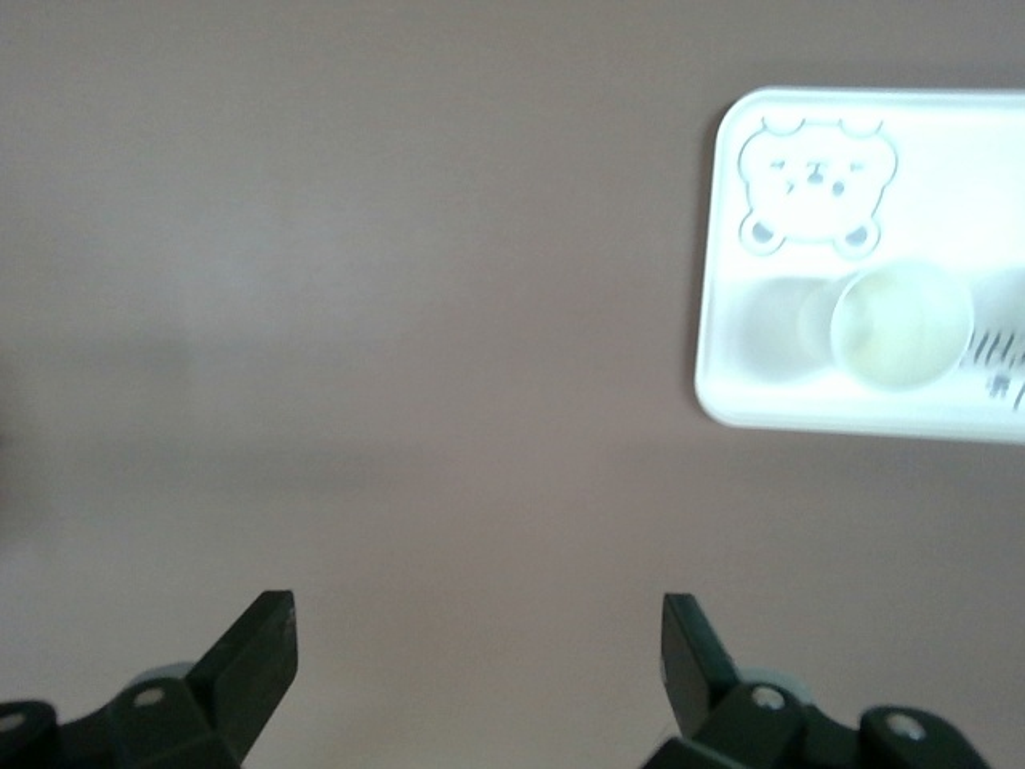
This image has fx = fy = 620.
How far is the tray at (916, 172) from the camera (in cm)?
41.0
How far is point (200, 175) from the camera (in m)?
0.450
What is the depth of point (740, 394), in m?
0.433
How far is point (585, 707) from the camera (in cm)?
49.0
